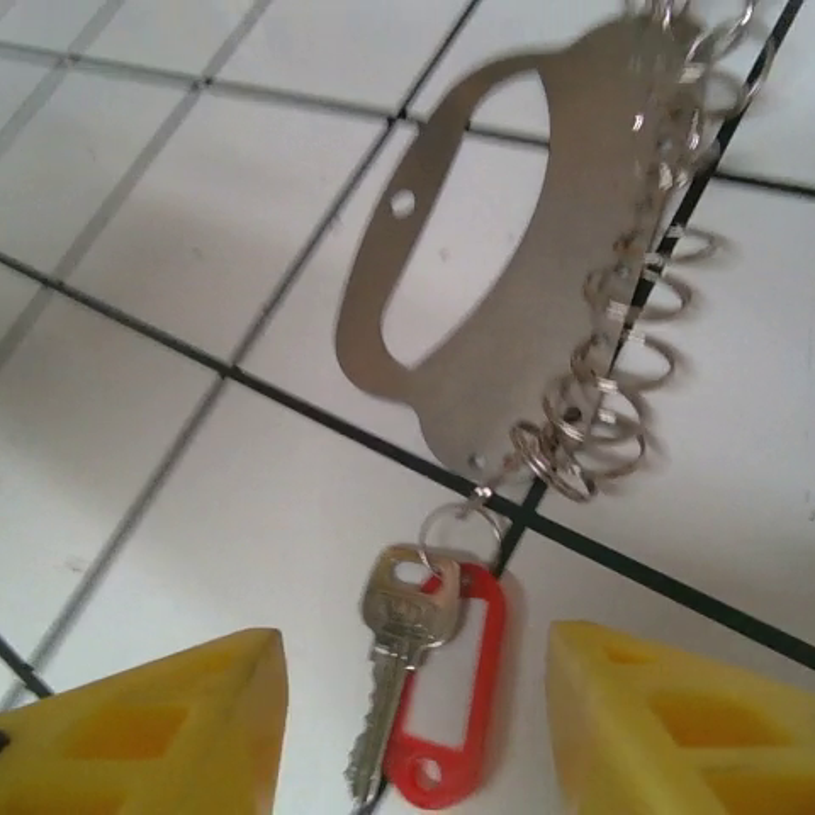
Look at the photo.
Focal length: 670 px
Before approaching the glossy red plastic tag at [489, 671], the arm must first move 1.6 centimetres to the right and 3.7 centimetres down.
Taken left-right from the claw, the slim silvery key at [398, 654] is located 0.3 centimetres to the left.
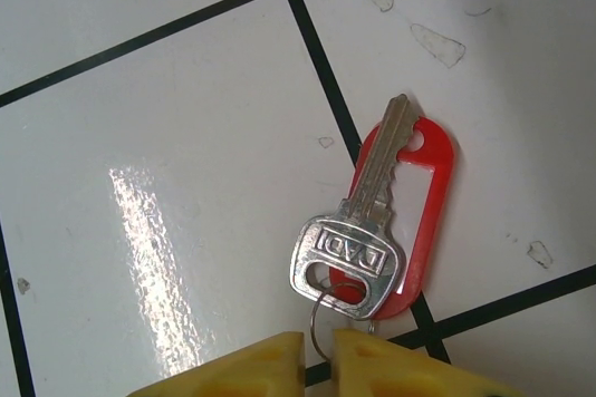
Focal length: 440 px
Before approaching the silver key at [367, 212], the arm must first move 1.2 centimetres to the right and 2.1 centimetres up.
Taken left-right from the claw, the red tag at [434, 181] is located 2.8 centimetres to the right.
